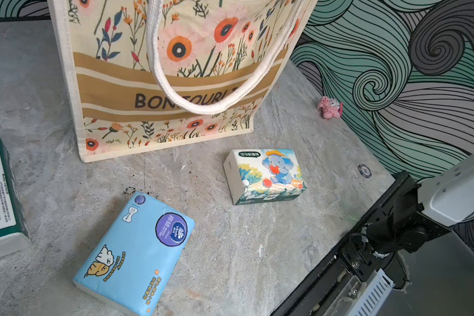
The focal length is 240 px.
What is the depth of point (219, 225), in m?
0.428
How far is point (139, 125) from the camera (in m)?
0.384
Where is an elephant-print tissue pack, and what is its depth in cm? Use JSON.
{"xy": [264, 177], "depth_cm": 43.3}
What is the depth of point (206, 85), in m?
0.343
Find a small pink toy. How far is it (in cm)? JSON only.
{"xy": [332, 107], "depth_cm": 66.6}
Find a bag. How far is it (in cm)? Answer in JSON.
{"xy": [215, 34], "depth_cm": 28.0}
